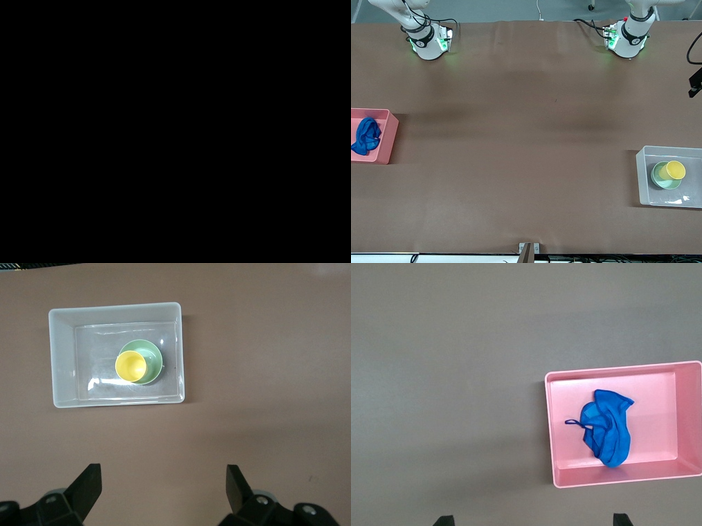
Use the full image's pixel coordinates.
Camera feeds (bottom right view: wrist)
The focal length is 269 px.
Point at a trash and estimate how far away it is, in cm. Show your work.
Location: (608, 428)
Endpoints: (589, 447), (633, 401)
Apparent size = sqrt((633 - 589)^2 + (447 - 401)^2) = 64 px
Physical size: about 14.7 cm
Depth = focal length * physical size / apparent size = 269 * 14.7 / 64 = 61.8 cm
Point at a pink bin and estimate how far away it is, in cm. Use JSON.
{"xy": [558, 428], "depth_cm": 64.6}
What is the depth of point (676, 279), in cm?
60.8
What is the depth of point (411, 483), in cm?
65.9
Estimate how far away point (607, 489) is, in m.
0.666
